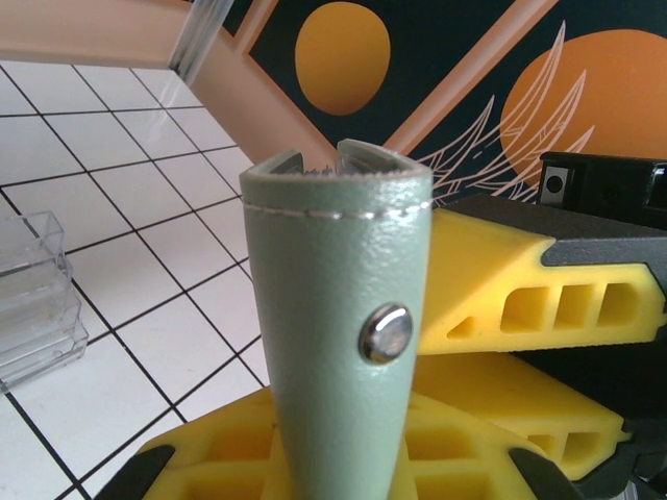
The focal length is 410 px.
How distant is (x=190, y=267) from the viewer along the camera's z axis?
53.0 cm

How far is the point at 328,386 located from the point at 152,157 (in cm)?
63.9

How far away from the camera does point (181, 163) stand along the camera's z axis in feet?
2.097

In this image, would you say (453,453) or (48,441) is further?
(48,441)

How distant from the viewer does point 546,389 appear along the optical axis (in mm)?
112

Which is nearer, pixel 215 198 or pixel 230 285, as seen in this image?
pixel 230 285

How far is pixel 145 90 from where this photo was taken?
2.265 ft

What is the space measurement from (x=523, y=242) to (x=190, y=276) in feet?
1.607

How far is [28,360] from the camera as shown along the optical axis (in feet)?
1.181

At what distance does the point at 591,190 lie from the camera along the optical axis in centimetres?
13.2

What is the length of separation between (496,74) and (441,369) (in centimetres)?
59.6

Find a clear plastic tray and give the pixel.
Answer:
(35, 303)

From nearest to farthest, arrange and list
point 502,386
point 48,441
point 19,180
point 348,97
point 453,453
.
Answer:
point 453,453 < point 502,386 < point 48,441 < point 19,180 < point 348,97

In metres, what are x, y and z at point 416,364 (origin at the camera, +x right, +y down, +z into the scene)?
(0.024, 0.032, 0.119)

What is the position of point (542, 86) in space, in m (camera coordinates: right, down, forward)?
(0.295, -0.231, 0.571)

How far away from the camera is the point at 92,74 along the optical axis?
0.632 m

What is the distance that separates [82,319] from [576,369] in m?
0.434

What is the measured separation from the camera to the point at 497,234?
90 millimetres
